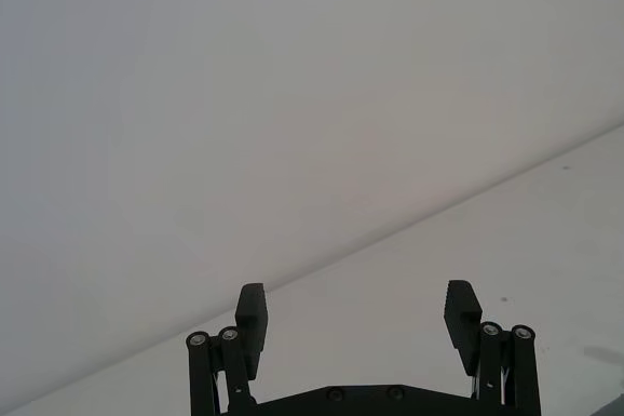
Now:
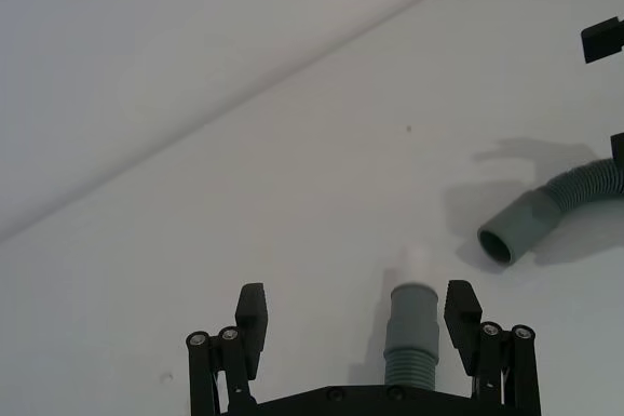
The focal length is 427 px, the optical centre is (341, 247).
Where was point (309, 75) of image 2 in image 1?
[411, 229]
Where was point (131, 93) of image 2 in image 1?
[259, 238]
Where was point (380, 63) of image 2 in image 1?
[477, 222]
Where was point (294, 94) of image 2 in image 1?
[396, 246]
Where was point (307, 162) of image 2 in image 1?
[408, 314]
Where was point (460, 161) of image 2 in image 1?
[562, 328]
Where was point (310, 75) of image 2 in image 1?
[412, 229]
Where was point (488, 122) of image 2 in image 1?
[589, 289]
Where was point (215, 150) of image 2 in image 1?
[323, 293]
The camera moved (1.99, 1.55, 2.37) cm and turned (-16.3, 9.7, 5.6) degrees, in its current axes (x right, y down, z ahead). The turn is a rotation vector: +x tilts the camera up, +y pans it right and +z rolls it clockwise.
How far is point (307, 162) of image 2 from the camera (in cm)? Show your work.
Same point in image 1: (408, 314)
Lens distortion: small
With the camera's turn undone = (408, 314) rotated by (16.3, -9.7, -5.6) degrees = (335, 188)
Parallax in x = 335 − 307 = 28 px
Pixels from centre = 335 − 341 = -6 px
Depth = (focal length × move right − pixels from centre × move ahead) ÷ parallax = (427 × 1.99 − (-6) × 2.37) ÷ 28 = (849.73 − (-14.22)) ÷ 28 = 863.95 ÷ 28 = 30.9 cm
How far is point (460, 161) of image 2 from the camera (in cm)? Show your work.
Same point in image 1: (562, 328)
Lens distortion: small
With the camera's turn undone = (562, 328) rotated by (16.3, -9.7, -5.6) degrees = (476, 187)
Parallax in y = 187 − 161 = 26 px
Pixels from centre = 187 − 247 = -60 px
Depth = (focal length × move down − pixels from centre × move ahead) ÷ parallax = (427 × 1.55 − (-60) × 2.37) ÷ 26 = (661.85 − (-142.2)) ÷ 26 = 804.05 ÷ 26 = 30.9 cm
